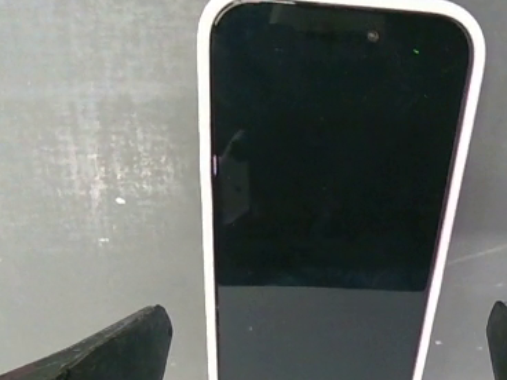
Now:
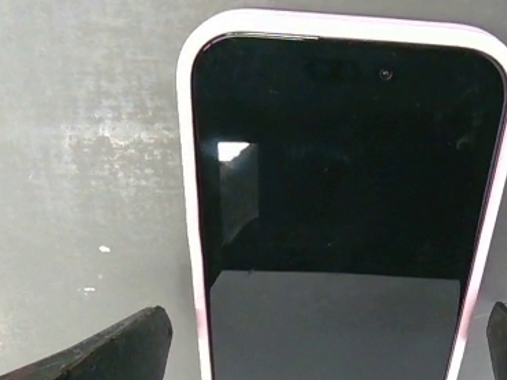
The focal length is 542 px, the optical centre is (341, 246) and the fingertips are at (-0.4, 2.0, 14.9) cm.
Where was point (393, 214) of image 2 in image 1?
[377, 163]
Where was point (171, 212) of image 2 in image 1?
[182, 165]
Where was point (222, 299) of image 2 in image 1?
[228, 255]
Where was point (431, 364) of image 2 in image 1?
[410, 312]
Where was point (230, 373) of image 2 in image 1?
[233, 317]
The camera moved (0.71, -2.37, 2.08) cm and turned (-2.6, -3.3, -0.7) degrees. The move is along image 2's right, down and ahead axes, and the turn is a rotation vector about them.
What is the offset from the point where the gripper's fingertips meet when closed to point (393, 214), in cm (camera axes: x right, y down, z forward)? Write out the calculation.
Match in image 1: (377, 163)
Lens distortion: small
Corrected for the turn = (377, 163) rotated by (2.6, 3.3, 0.7) degrees = (410, 138)
Parallax in y = 138 − 214 = -76 px
Pixels from centre = 138 − 246 = -108 px
Depth = (focal length × move down − pixels from centre × move ahead) ÷ parallax = (542 × (-2.37) − (-108) × 2.08) ÷ (-76) = (-1284.54 − (-224.64)) ÷ (-76) = -1059.9 ÷ (-76) = 13.9 cm
Right of the camera = (x − centre x) × depth ÷ focal length = (393 − 341) × 13.9 ÷ 542 = 1.3 cm
Down from the camera = (y − centre y) × depth ÷ focal length = (214 − 246) × 13.9 ÷ 542 = -0.8 cm
Offset = (right, down, depth) − fingertips = (1.3, -0.8, 13.9) − (-0.4, 2.0, 14.9) = (1.7, -2.8, -1.0) cm
Between the fingers? no
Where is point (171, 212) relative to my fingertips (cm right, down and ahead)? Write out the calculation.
Match in image 1: (182, 165)
Lens distortion: small
Corrected for the turn = (182, 165) rotated by (2.6, 3.3, 0.7) degrees = (215, 139)
Parallax in y = 139 − 212 = -73 px
Pixels from centre = 139 − 246 = -107 px
Depth = (focal length × move down − pixels from centre × move ahead) ÷ parallax = (542 × (-2.37) − (-107) × 2.08) ÷ (-73) = (-1284.54 − (-222.56)) ÷ (-73) = -1061.98 ÷ (-73) = 14.5 cm
Right of the camera = (x − centre x) × depth ÷ focal length = (171 − 341) × 14.5 ÷ 542 = -4.5 cm
Down from the camera = (y − centre y) × depth ÷ focal length = (212 − 246) × 14.5 ÷ 542 = -0.9 cm
Offset = (right, down, depth) − fingertips = (-4.5, -0.9, 14.5) − (-0.4, 2.0, 14.9) = (-4.1, -2.9, -0.4) cm
Between the fingers? no
